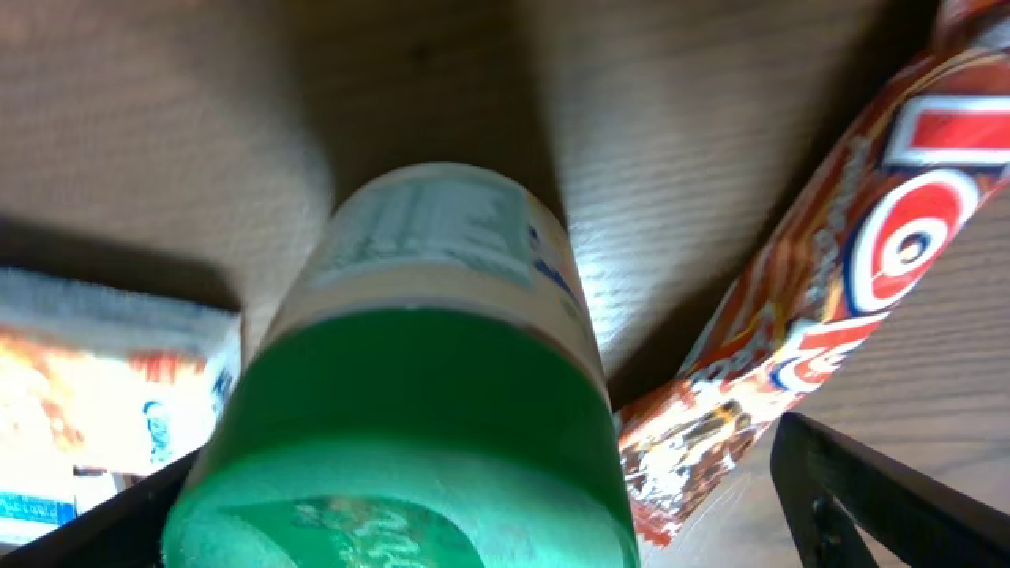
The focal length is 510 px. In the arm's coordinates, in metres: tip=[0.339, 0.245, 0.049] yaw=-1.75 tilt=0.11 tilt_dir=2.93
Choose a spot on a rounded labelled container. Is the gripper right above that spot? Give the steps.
Rounded labelled container: pixel (412, 450)
Where the gripper would land: (502, 295)
Gap right in the image ~ -0.010 m
Gap up in the image ~ 0.033 m (measured in the arm's xy plane; from this camera angle, the point appears below the landing spot)
Image right, in the arm's axes = (cos(yaw), sin(yaw)) = (cos(-1.75), sin(-1.75)) = (-0.178, -0.984)
Image up, in the arm's axes = (-sin(yaw), cos(yaw)) = (0.984, -0.178)
Move = gap right * image right + gap up * image up = -0.010 * (-0.178, -0.984) + 0.033 * (0.984, -0.178) = (0.034, 0.004) m
New position = tip + move = (0.339, 0.245) + (0.034, 0.004) = (0.373, 0.249) m
Length of the move = sqrt(0.034**2 + 0.004**2) = 0.034 m
Lined up (within 0.02 m)? 0.034 >= 0.02, so no
